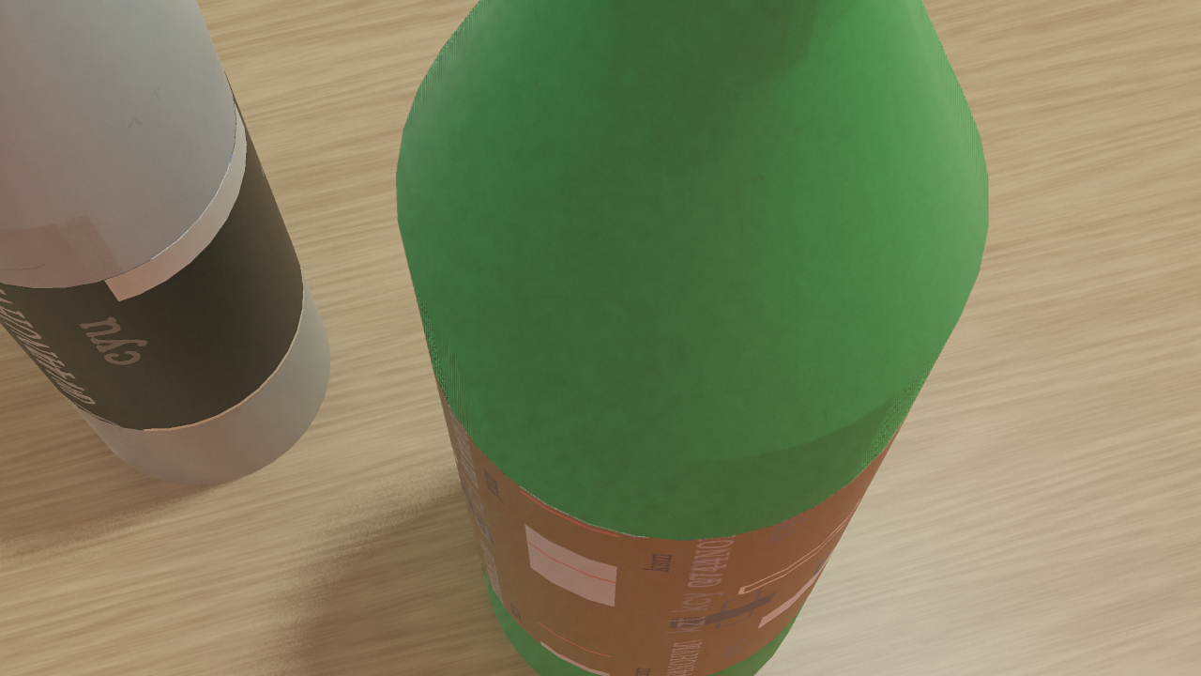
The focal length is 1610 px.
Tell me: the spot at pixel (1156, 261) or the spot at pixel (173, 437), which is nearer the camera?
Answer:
spot at pixel (173, 437)
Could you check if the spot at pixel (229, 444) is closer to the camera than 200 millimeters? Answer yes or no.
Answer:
No
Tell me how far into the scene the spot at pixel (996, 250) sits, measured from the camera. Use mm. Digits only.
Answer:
409
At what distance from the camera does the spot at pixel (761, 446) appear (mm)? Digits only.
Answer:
192
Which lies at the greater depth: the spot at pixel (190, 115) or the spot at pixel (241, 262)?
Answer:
spot at pixel (241, 262)
